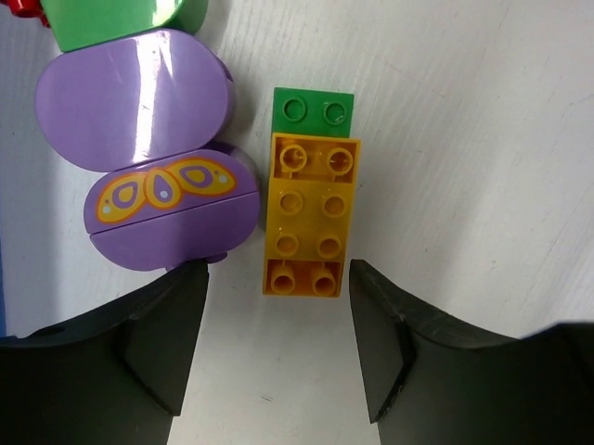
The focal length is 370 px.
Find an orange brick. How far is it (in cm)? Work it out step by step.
Pixel: (308, 216)
Edge pixels: (304, 295), (316, 138)
Apparent span = sqrt((316 - 304)**2 + (295 - 138)**2) = 157 px
Physical span ~ 6.1 cm
Distance from the camera = focal length * physical span / apparent span = 370 * 6.1 / 157 = 14.4 cm
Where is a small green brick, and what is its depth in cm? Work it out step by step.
Pixel: (315, 111)
Edge pixels: (273, 109), (350, 115)
Apparent span = sqrt((350 - 273)**2 + (115 - 109)**2) = 77 px
Physical span ~ 3.1 cm
Distance from the camera = focal length * physical span / apparent span = 370 * 3.1 / 77 = 14.9 cm
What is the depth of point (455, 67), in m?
0.15
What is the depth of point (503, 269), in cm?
18.0
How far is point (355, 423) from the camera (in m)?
0.21
